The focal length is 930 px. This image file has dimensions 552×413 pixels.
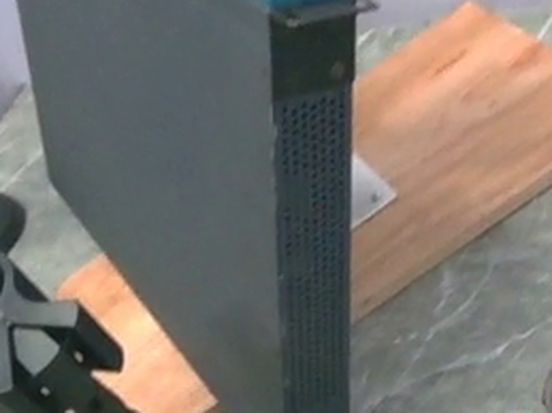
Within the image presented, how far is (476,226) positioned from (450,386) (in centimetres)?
12.5

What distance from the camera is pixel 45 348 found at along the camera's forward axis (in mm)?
387

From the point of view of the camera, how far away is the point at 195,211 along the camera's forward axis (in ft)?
1.75

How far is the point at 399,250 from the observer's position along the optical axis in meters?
0.65

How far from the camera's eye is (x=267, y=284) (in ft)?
1.53

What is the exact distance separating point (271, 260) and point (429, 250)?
0.707 ft

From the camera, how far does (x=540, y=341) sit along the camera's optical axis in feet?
1.83

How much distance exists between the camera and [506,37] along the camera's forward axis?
2.482 feet

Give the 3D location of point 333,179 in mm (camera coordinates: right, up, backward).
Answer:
(28, 12, -438)

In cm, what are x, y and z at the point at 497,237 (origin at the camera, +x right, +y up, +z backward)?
(15.2, -2.2, -63.0)

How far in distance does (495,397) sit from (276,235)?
0.646 ft

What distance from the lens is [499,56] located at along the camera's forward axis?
0.74m

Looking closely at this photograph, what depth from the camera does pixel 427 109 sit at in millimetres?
740

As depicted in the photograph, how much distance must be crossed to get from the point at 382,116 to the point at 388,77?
0.152ft

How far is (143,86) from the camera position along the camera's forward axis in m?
0.55

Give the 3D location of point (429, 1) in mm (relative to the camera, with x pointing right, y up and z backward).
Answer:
(137, 182, -832)
